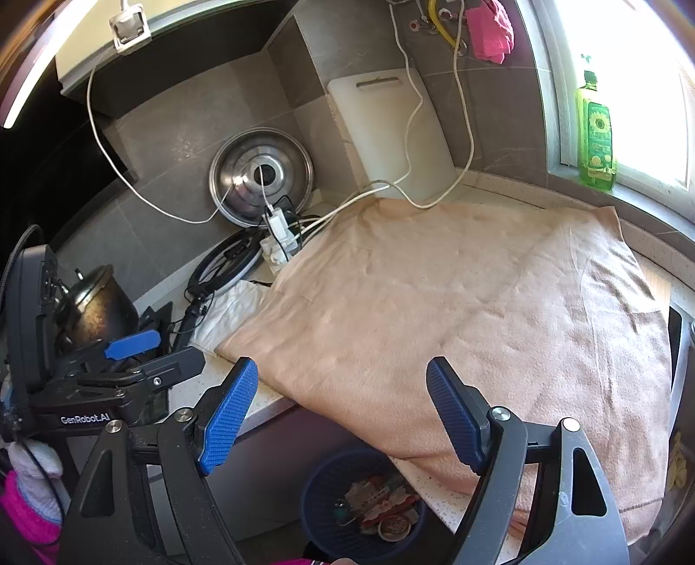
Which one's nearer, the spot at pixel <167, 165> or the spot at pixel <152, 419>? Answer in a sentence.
The nearer one is the spot at pixel <152, 419>.

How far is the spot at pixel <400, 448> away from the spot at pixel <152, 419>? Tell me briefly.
roughly 413 mm

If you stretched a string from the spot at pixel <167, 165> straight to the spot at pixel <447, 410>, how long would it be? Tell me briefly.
Around 810 mm, point to point.

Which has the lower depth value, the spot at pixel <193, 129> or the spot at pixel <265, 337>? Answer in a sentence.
The spot at pixel <265, 337> is closer to the camera.

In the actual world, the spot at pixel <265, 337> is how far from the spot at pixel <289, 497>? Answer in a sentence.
They're about 466 mm apart.

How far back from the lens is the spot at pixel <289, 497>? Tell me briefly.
Roughly 516 mm.

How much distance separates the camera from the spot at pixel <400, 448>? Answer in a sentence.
Its depth is about 223 mm.

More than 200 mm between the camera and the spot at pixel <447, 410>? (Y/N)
N

